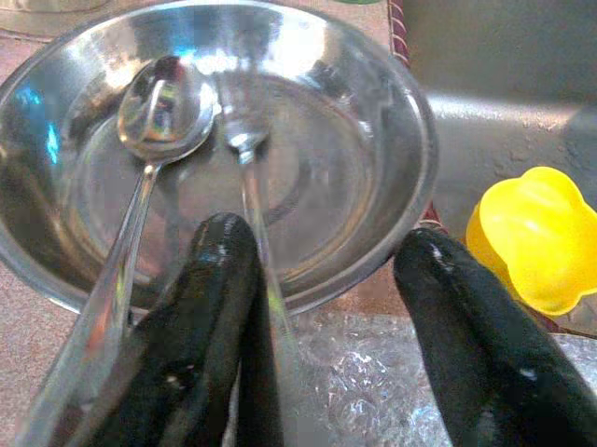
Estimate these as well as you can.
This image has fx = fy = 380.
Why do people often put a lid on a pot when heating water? To trap heat and boil faster
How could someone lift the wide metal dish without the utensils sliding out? Keep it level, holding both sides
Of pixel <200, 264> and pixel <569, 275>, is the latter farther from the camera? Yes
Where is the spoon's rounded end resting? The spoon's rounded end is resting in the shiny metal dish.
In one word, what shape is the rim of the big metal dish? Round
Please report the distance between the lens and the yellow cup at <527, 237>. 0.333 m.
